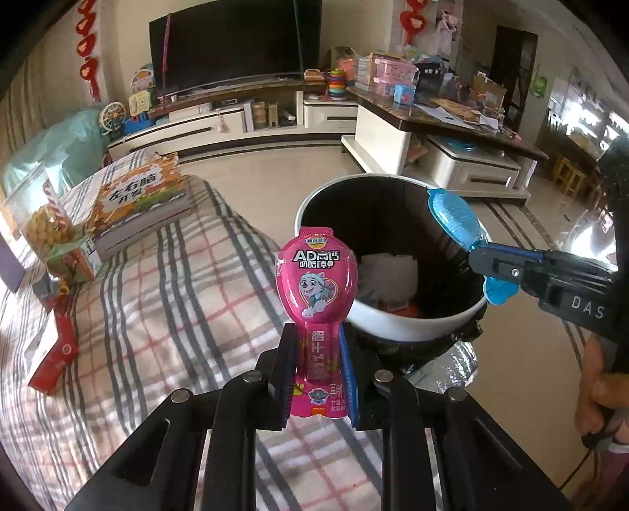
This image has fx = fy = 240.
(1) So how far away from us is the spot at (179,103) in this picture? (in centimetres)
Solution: 113.1
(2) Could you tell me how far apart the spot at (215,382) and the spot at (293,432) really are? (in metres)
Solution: 0.064
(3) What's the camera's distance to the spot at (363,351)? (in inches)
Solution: 3.7
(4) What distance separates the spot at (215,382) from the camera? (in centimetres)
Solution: 14.5
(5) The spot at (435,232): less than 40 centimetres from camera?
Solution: Yes
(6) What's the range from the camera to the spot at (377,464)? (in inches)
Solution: 4.3
